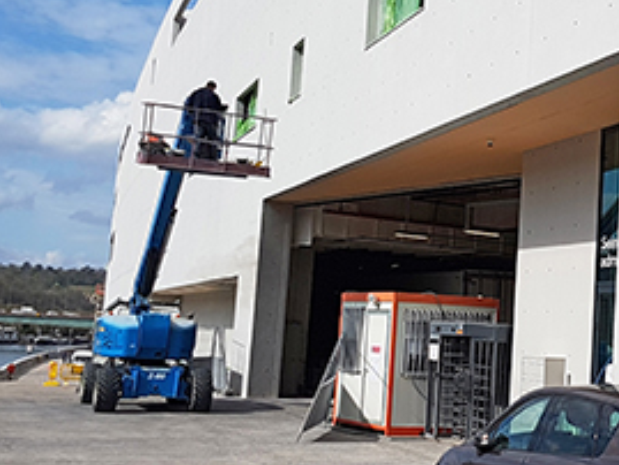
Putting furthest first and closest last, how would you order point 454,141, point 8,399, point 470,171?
point 8,399, point 470,171, point 454,141

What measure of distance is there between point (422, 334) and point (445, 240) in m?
9.98

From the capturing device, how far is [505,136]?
16.7 metres

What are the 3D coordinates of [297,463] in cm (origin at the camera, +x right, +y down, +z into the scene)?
(-15, 314, 1507)

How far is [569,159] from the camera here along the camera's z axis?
16.5m

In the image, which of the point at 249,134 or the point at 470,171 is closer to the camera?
the point at 470,171

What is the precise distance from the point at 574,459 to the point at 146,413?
15.8 meters

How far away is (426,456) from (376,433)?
2794 millimetres

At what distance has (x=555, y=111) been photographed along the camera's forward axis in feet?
47.7

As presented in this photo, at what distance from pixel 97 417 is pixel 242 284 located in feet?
26.0

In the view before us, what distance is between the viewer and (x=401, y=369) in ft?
60.8

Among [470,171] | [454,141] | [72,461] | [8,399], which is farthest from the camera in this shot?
[8,399]

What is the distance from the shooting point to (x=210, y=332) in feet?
131

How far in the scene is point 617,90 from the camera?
13.2 meters

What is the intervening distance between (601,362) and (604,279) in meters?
1.14

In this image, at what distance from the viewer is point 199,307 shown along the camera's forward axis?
143 feet

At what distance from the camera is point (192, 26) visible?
42845mm

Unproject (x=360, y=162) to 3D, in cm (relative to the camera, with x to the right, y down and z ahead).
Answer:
(94, -130, 2021)

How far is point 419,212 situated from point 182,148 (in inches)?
323

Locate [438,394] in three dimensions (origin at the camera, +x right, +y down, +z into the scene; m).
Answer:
(2.16, 2.71, 18.47)

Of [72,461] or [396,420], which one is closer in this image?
[72,461]

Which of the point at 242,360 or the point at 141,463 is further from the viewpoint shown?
the point at 242,360

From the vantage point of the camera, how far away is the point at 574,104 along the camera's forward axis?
1406 cm
